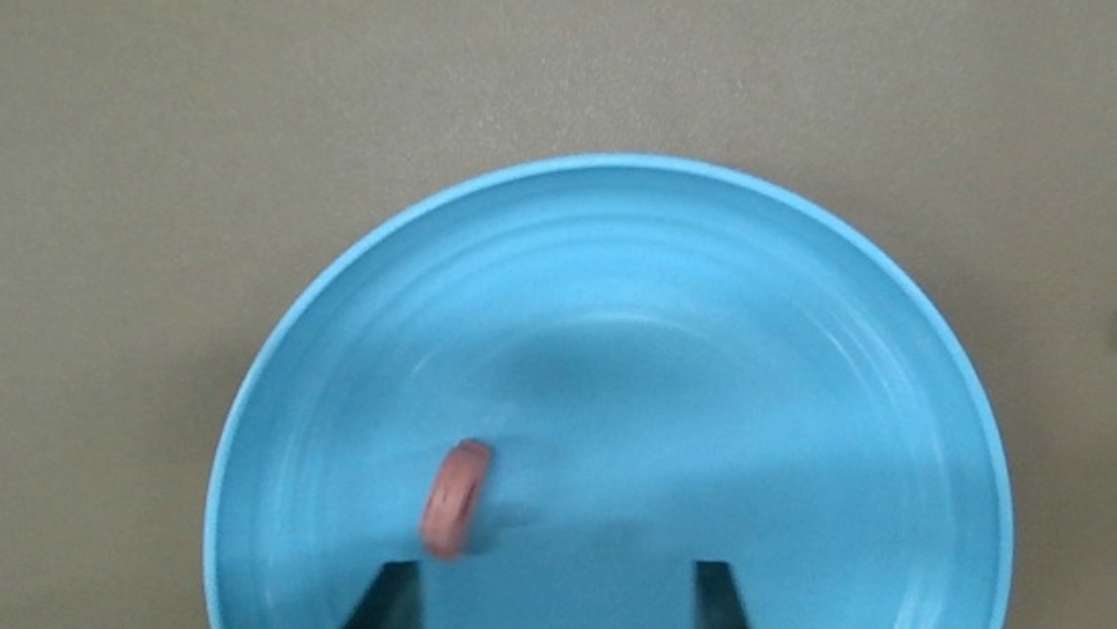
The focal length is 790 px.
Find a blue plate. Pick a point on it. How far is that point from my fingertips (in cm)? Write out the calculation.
Where the fingertips would meet: pixel (555, 600), depth ≈ 16.4 cm
Blue plate: pixel (695, 368), depth ≈ 20.9 cm
Forward = object depth - fingertip depth = 20.9 - 16.4 = 4.5 cm
Right of the fingertips ≈ 3.4 cm
Down from the fingertips ≈ -4.4 cm
Total distance = sqrt(forward^2 + right^2 + down^2) = sqrt(4.5^2 + 3.4^2 + (-4.4)^2) = 7.2 cm
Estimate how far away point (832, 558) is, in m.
0.213
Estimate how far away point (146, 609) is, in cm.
21.4
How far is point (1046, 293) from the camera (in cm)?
21.7
